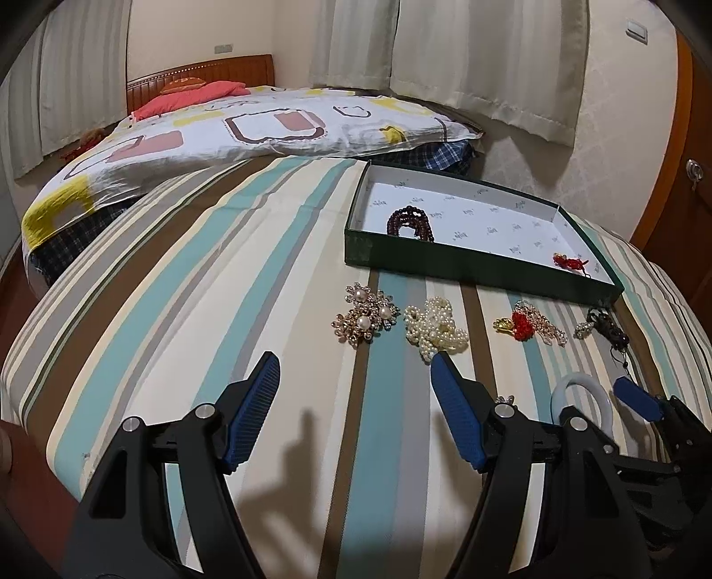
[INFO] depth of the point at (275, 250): 25.1 centimeters
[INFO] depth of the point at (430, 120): 81.2 centimeters
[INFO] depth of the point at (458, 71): 73.7 centimeters
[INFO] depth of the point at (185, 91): 133.4 centimeters
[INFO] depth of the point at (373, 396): 15.6 centimeters
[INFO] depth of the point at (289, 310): 20.0 centimeters
